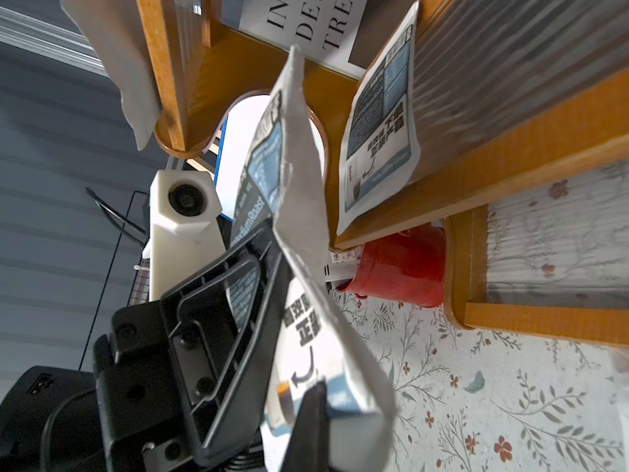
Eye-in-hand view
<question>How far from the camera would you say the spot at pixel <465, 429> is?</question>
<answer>Approx. 29.3 cm.</answer>
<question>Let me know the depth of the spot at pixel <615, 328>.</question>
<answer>Approx. 18.0 cm.</answer>
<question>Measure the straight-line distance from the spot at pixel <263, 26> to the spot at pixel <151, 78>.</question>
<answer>Approx. 13.9 cm.</answer>
